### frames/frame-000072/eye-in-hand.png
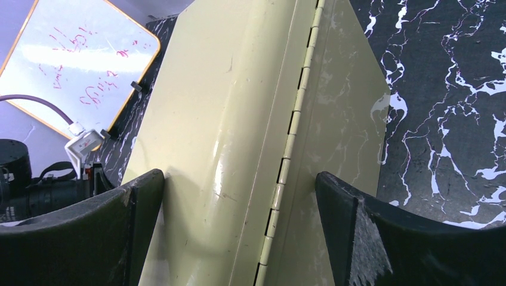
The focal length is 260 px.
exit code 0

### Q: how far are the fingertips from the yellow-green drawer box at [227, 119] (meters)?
Around 0.043 m.

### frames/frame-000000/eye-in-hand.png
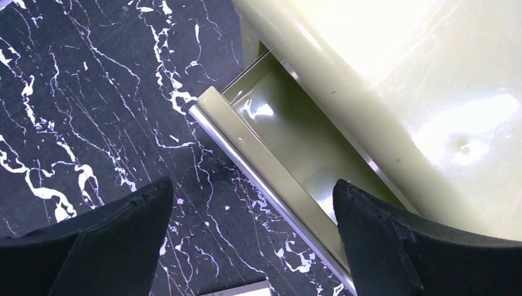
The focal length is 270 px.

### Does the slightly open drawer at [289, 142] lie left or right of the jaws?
Right.

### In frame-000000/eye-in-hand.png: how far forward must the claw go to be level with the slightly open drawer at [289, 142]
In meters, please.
Around 0.062 m.

